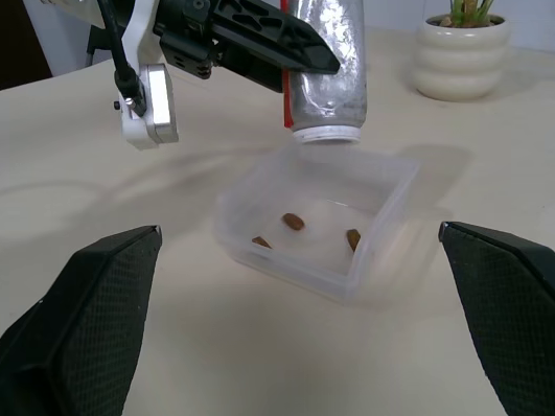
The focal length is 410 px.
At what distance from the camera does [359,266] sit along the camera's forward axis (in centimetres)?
24.3

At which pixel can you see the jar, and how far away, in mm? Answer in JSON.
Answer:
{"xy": [345, 90], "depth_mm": 232}

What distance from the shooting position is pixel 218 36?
22.5 centimetres

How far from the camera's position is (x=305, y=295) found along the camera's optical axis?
0.785 feet

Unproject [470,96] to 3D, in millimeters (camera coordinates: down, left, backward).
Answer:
(-122, -211, -451)

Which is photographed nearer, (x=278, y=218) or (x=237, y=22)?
(x=237, y=22)

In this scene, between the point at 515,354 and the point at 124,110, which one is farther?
the point at 124,110

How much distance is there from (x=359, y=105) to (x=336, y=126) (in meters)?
0.018

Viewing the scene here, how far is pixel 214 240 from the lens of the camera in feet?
0.935

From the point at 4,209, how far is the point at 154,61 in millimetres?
208

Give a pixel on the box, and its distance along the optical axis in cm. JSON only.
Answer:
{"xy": [313, 225], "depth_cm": 29.1}

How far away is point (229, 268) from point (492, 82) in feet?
1.204

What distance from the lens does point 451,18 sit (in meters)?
0.457

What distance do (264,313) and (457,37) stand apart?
36.1cm

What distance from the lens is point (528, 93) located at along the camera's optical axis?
1.518 feet

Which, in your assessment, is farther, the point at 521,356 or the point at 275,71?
the point at 275,71

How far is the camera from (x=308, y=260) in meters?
0.260

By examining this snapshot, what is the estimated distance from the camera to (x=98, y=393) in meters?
0.066

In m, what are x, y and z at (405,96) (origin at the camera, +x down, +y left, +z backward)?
(-0.130, -0.149, -0.483)
